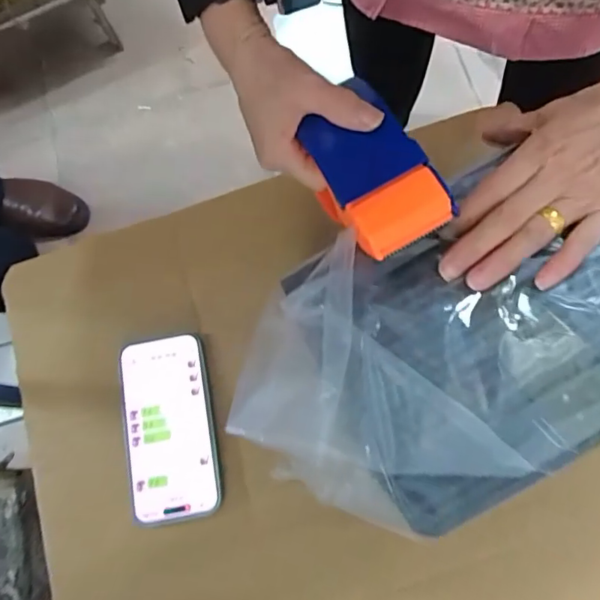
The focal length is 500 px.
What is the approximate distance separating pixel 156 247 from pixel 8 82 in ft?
2.608

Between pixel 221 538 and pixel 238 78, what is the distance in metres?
0.368

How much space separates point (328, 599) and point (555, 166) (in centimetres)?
37.6

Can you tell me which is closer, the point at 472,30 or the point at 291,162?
the point at 291,162

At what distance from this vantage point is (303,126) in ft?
1.091

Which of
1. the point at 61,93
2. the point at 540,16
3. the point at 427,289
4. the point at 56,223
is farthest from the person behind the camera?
the point at 61,93

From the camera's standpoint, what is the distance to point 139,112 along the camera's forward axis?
978 mm

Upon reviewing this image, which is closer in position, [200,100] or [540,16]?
[540,16]

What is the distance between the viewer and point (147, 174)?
36.84 inches

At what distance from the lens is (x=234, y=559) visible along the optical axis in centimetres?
42.2

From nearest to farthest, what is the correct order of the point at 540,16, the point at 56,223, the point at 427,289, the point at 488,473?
the point at 488,473 < the point at 427,289 < the point at 540,16 < the point at 56,223

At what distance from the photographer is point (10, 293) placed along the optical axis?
0.479 meters

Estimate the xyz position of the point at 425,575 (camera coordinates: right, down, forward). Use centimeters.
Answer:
(10.5, 23.0, 41.5)

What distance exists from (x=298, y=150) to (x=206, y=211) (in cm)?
19.1

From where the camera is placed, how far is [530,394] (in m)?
0.291

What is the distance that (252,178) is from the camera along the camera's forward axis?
95.0 cm

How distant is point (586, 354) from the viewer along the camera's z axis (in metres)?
0.288

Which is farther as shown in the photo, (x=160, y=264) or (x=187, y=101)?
(x=187, y=101)

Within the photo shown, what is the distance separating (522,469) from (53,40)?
1163mm

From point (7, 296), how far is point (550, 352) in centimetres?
47.0

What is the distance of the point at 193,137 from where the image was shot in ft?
3.133

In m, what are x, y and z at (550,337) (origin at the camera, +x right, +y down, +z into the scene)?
(0.148, 0.022, 0.294)

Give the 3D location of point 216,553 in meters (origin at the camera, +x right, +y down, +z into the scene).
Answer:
(-0.071, 0.216, 0.423)
